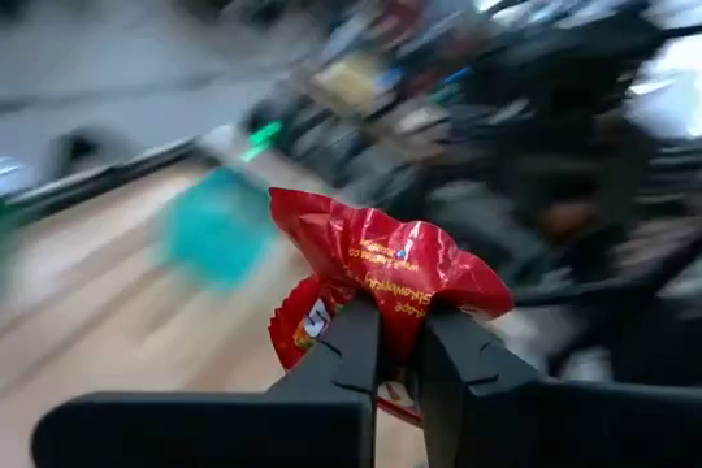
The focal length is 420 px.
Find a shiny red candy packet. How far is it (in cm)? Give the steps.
Pixel: (369, 252)
Endpoints: (390, 364), (392, 218)
Apparent size = sqrt((392 - 390)^2 + (364 - 218)^2) = 146 px
Physical size: about 3.5 cm
Depth = focal length * physical size / apparent size = 420 * 3.5 / 146 = 10.1 cm
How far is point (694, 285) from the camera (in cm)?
61.4
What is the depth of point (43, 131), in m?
1.971
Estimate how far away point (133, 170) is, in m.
0.591
